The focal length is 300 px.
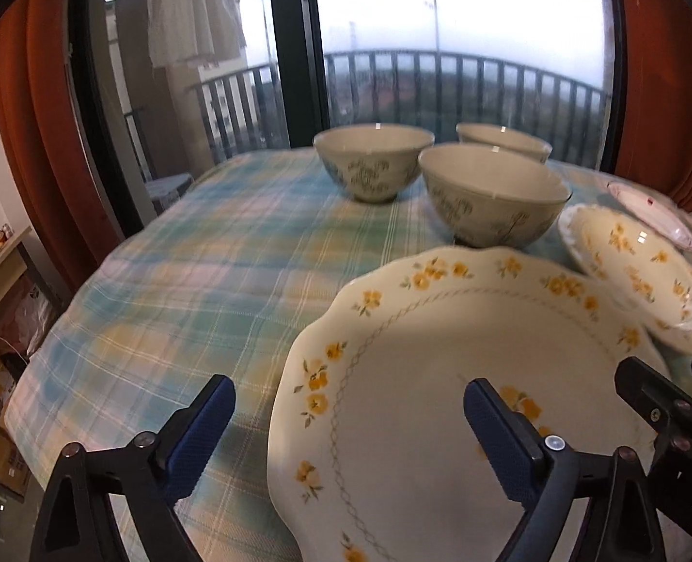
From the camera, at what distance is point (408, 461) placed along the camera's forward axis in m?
0.11

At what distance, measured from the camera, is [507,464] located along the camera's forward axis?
64 mm

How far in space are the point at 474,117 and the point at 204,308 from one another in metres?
0.65

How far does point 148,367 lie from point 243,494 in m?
0.11

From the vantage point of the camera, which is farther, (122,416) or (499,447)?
(122,416)

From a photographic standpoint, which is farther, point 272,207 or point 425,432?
point 272,207

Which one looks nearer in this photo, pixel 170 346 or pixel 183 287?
pixel 170 346

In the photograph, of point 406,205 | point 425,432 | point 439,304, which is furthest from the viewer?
point 406,205

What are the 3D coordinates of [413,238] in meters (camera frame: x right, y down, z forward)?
(0.058, -0.037, 0.251)

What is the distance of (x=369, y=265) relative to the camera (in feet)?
0.74

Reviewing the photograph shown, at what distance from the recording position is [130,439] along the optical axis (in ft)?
0.41

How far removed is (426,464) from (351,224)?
0.21 m

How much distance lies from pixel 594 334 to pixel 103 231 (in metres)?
1.07

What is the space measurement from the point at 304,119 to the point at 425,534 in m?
0.68

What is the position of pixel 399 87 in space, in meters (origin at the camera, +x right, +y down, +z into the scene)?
(0.114, -0.426, 0.548)

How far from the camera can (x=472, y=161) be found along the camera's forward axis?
24.3cm

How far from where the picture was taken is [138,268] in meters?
0.26

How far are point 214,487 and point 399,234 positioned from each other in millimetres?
231

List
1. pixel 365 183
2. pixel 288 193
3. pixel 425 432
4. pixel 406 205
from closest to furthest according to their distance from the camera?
pixel 425 432, pixel 365 183, pixel 406 205, pixel 288 193

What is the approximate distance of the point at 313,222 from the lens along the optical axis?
0.939ft

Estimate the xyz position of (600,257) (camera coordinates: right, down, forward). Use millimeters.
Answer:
(241, -26, 207)

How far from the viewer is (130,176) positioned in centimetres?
87.7

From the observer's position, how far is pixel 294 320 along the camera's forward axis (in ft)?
0.62
